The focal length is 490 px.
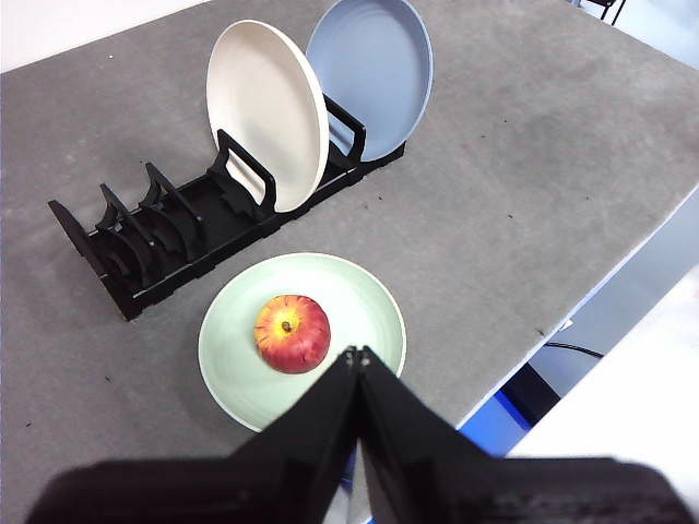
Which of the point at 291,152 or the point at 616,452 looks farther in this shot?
the point at 291,152

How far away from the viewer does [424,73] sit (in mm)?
568

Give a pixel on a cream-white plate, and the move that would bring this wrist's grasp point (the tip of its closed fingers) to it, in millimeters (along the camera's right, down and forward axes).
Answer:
(267, 115), offset (-103, -195, 432)

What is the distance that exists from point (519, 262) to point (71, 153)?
580 millimetres

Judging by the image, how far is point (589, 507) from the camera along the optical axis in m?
0.052

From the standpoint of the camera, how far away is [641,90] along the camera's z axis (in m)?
0.794

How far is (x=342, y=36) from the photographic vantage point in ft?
2.070

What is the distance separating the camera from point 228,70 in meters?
0.566

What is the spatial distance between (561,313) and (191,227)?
1.386 feet

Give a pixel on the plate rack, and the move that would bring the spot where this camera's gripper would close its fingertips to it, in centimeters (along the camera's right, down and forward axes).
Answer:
(165, 228), offset (-21.5, -6.5, 42.4)

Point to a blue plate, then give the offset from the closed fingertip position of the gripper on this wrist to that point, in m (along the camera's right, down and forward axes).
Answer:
[371, 71], offset (0.018, -0.267, 0.490)

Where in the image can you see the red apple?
(292,331)

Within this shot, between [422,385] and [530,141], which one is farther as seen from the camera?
[530,141]

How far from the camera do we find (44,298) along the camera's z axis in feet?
1.709

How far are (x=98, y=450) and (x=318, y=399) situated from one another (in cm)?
42.9

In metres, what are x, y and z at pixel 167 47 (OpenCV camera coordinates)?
(-0.301, -0.341, 0.789)

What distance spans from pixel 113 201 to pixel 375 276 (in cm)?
28.6

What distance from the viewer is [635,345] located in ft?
1.758

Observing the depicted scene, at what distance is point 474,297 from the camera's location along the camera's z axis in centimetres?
55.5

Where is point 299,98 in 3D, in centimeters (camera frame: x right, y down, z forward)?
(-6.0, -17.0, 51.4)

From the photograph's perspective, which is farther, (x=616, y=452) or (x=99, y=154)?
(x=99, y=154)

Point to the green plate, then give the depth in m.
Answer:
(350, 310), 0.529 m
